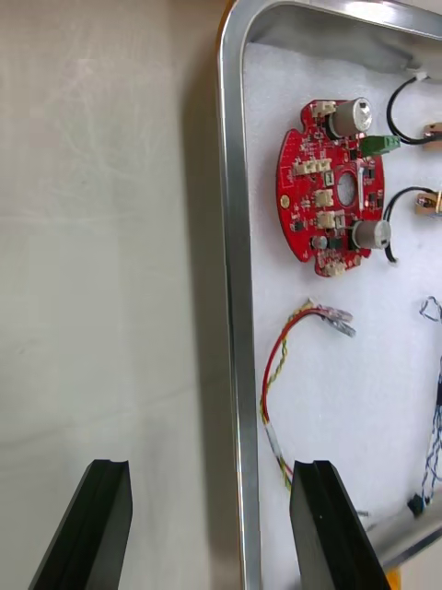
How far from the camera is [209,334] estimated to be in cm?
19.8

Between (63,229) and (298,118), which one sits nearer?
(63,229)

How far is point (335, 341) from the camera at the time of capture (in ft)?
0.765

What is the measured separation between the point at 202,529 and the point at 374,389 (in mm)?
148

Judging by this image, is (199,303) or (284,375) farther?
(284,375)

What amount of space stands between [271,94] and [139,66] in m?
0.070

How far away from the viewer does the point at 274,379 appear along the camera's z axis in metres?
0.215

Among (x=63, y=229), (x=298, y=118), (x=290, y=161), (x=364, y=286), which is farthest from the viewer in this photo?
(x=364, y=286)

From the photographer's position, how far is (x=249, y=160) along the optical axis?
0.190 metres

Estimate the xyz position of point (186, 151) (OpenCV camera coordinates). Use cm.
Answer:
(-1.3, -6.9, 17.5)

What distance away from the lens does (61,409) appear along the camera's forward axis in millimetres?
169

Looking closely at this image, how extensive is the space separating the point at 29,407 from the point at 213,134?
155mm

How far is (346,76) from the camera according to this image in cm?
20.9

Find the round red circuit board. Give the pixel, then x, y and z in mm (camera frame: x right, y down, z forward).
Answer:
(331,189), at (64, -56, 194)

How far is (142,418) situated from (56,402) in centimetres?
4.4

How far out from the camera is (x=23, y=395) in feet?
0.526

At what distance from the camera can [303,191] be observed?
0.184 m

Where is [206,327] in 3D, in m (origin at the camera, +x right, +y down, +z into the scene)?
(-0.003, 0.018, 0.197)
